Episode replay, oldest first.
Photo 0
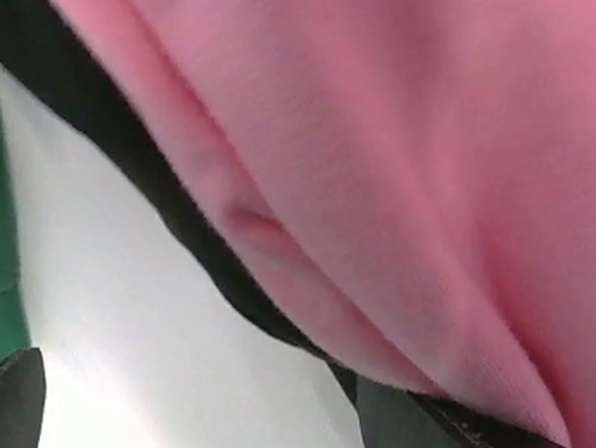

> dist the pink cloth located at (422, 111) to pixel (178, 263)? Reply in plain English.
The 3D distance between the pink cloth located at (422, 111) and pixel (178, 263) comes to 0.08 meters.
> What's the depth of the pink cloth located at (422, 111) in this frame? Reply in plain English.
The pink cloth located at (422, 111) is at a depth of 0.12 meters.
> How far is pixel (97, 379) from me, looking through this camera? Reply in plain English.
The distance between the camera and pixel (97, 379) comes out to 0.20 meters.
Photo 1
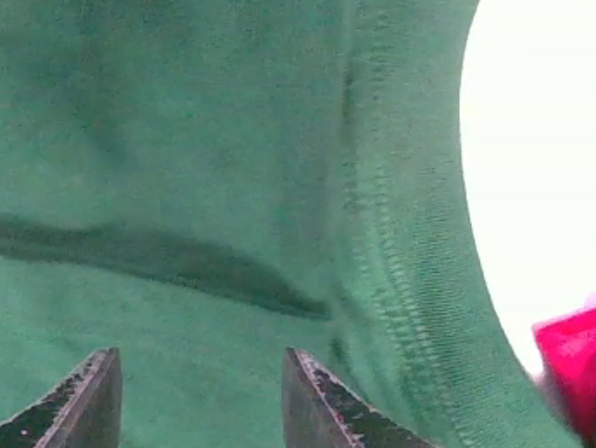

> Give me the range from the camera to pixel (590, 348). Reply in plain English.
The z-distance from the camera to pixel (590, 348) is 0.19 meters.
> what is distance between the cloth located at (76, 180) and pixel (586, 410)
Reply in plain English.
The cloth located at (76, 180) and pixel (586, 410) are 0.15 meters apart.
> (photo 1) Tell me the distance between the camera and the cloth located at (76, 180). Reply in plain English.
The distance from the camera to the cloth located at (76, 180) is 0.18 meters.
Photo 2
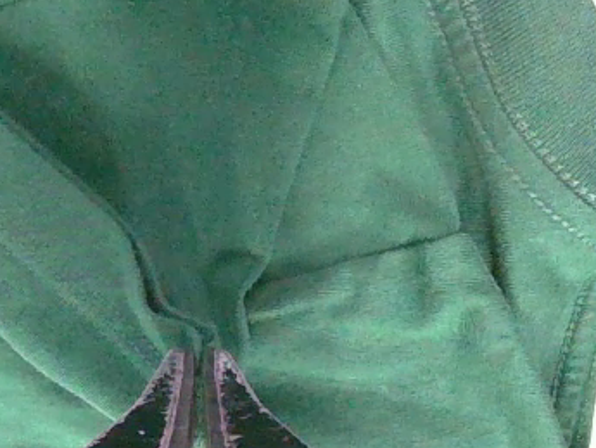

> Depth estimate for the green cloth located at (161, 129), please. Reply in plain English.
The photo places the green cloth located at (161, 129) at a depth of 0.18 meters.
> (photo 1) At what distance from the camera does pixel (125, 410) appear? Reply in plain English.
From the lens, pixel (125, 410) is about 0.20 meters away.
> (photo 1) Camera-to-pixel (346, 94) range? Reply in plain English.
The distance between the camera and pixel (346, 94) comes out to 0.17 meters.
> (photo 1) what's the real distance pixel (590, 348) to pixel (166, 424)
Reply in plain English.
Going straight from pixel (590, 348) to pixel (166, 424) covers 0.12 meters.
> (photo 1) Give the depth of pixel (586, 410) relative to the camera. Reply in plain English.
The camera sees pixel (586, 410) at a depth of 0.19 meters.
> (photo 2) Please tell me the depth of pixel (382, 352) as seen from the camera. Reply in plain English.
Seen from the camera, pixel (382, 352) lies at a depth of 0.19 meters.
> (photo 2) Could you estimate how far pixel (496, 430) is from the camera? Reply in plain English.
Along the camera's viewing axis, pixel (496, 430) is 0.18 meters out.
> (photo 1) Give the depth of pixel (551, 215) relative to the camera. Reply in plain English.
Pixel (551, 215) sits 0.18 meters from the camera.
